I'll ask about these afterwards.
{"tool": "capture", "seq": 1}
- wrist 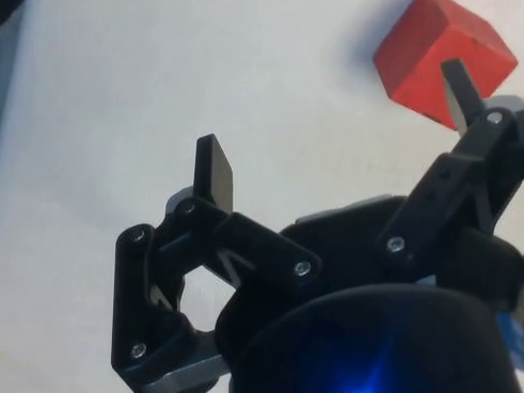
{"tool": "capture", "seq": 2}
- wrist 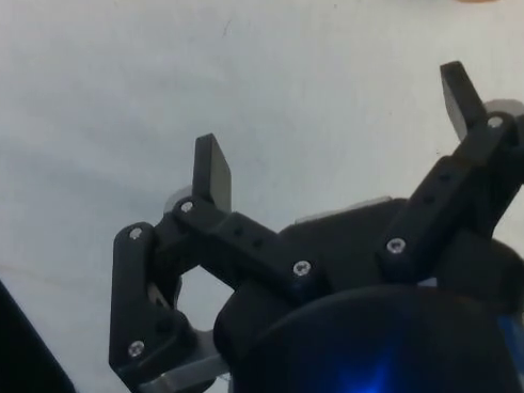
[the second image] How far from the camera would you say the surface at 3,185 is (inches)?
Approx. 24 inches
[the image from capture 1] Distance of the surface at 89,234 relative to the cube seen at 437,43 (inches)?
Approx. 11 inches
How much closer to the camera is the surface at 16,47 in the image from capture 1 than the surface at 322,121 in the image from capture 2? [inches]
7 inches
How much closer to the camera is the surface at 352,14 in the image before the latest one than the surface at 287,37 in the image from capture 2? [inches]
5 inches
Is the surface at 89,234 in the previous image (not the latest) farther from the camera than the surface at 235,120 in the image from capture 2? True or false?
False
